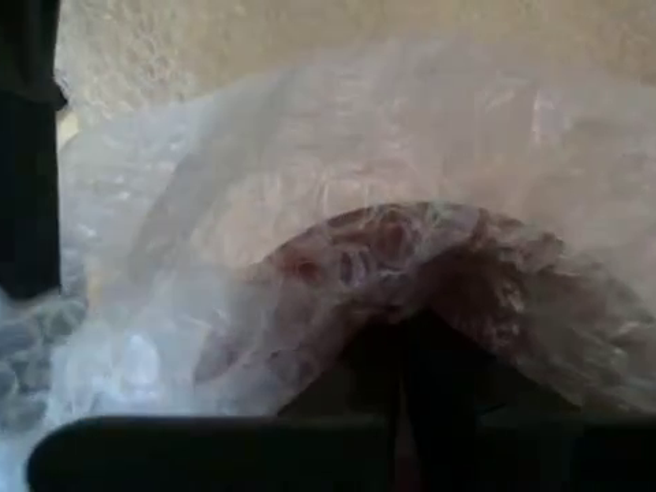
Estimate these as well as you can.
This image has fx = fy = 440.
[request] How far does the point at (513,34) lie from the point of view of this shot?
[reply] 16.8 centimeters.
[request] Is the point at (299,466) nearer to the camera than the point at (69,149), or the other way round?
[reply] The point at (299,466).
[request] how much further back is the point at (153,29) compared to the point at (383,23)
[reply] 5.9 centimeters.
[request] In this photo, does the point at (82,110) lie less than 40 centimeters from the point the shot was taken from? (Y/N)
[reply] Y.
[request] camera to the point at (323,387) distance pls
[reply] 6.4 centimeters.
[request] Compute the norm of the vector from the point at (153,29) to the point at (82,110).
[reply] 6.4 centimeters.
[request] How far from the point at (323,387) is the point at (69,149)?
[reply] 26.2 centimeters.
